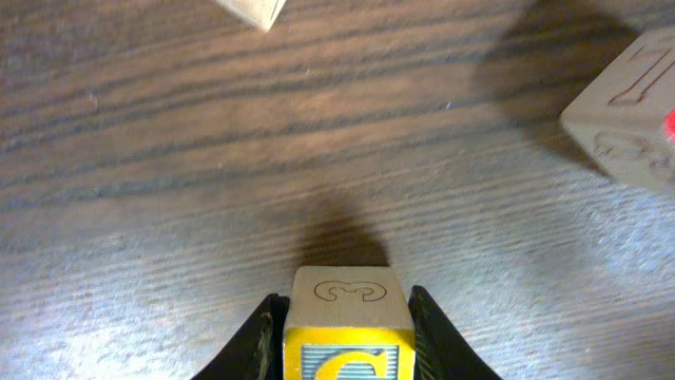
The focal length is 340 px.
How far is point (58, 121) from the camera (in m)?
0.09
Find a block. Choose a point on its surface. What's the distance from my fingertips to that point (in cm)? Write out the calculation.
Where the fingertips would meet: pixel (334, 311), depth ≈ 9.5 cm
Block: pixel (348, 326), depth ≈ 7.4 cm
Forward = object depth - fingertip depth = 7.4 - 9.5 = -2.1 cm
Right of the fingertips ≈ 0.3 cm
Down from the fingertips ≈ -0.4 cm
Distance = √(forward² + right² + down²) = √((-2.1)² + 0.3² + (-0.4)²) = 2.2 cm
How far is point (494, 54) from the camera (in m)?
0.09
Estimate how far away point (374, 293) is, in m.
0.09
